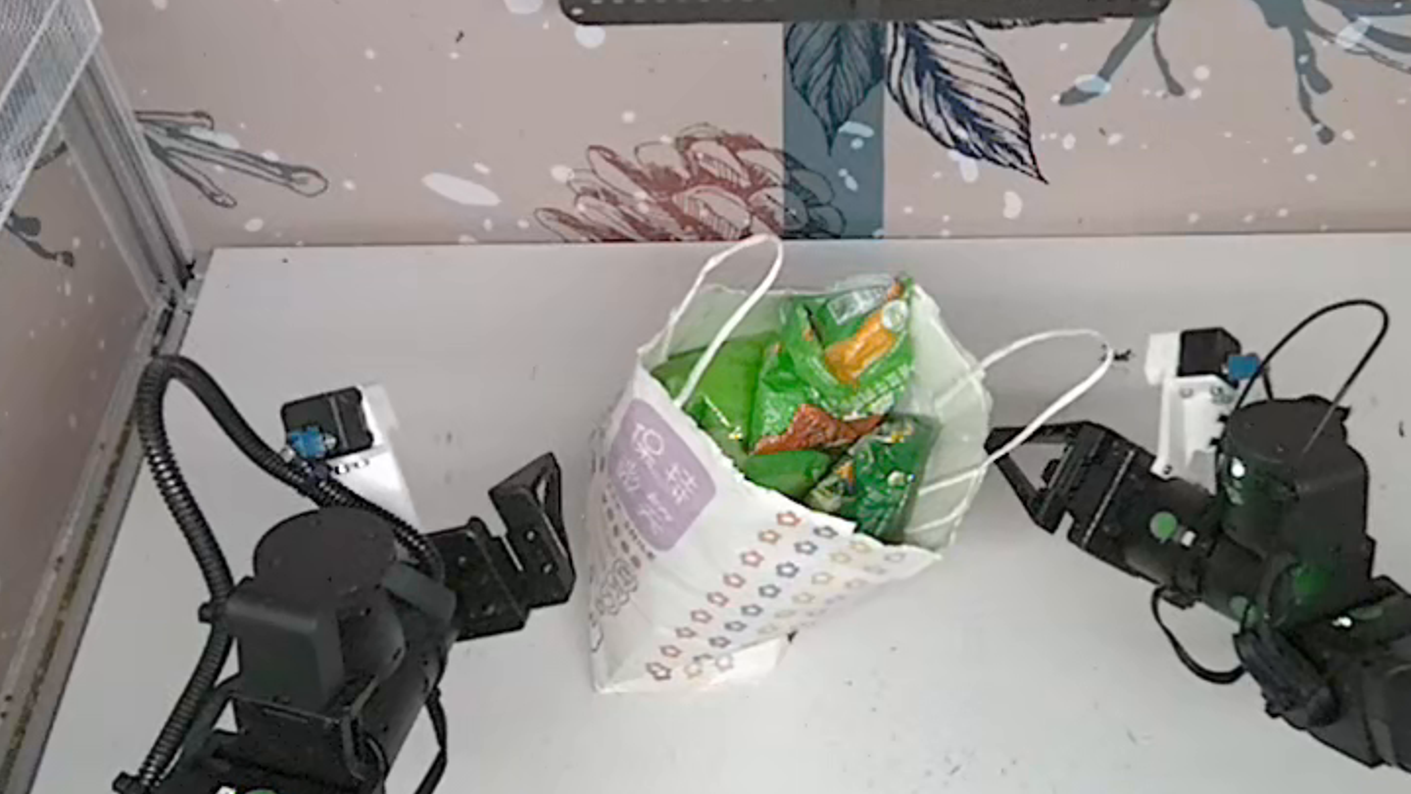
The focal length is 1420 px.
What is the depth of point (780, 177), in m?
1.220
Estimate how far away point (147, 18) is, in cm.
107.9
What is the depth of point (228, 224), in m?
1.241
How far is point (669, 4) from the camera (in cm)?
92.6
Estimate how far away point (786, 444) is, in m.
0.876
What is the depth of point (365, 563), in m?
0.585
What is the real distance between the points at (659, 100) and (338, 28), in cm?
25.2
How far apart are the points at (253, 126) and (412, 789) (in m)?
0.694
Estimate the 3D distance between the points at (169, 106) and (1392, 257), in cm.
103.0
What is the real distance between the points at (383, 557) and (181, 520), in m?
0.080
